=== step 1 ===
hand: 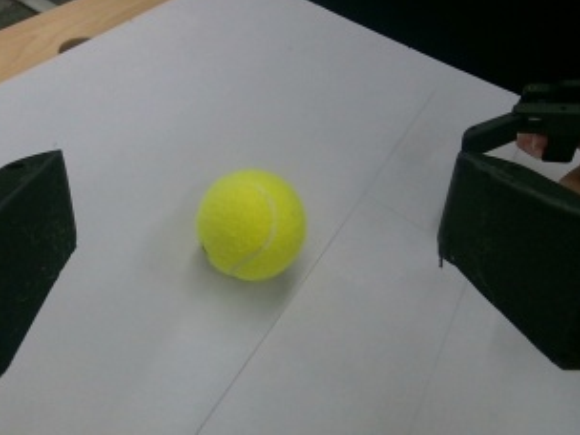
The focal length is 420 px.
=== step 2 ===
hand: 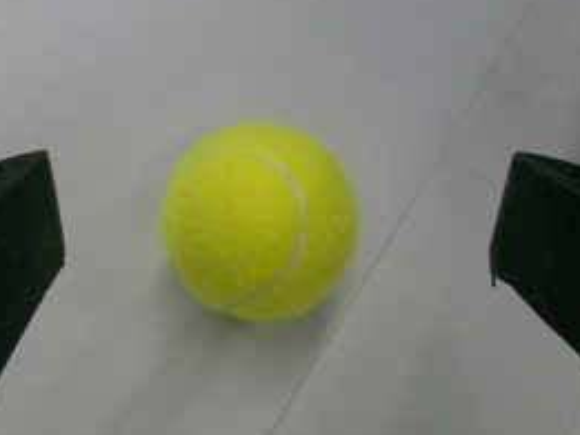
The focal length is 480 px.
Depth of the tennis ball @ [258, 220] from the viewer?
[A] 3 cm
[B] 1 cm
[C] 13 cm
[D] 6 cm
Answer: C
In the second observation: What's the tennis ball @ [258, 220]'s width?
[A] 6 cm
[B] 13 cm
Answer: A
